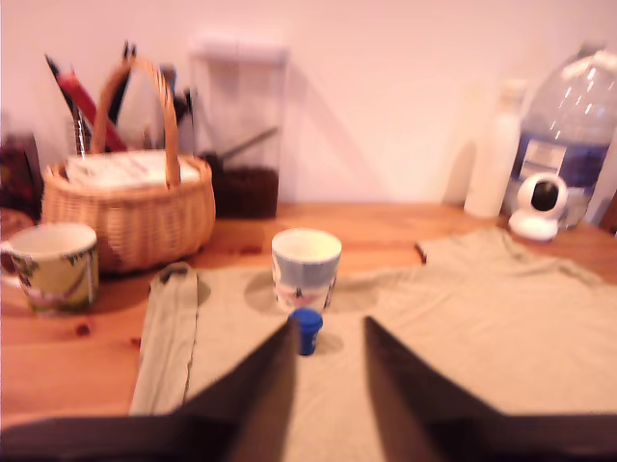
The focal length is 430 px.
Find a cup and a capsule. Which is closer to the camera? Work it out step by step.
Cup: pixel (306, 268), depth ≈ 47.5 cm
Capsule: pixel (306, 331), depth ≈ 42.5 cm
Comparison: 42.5 < 47.5
Answer: capsule
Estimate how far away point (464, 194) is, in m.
0.952
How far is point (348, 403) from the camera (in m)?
0.391
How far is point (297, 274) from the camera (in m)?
0.481
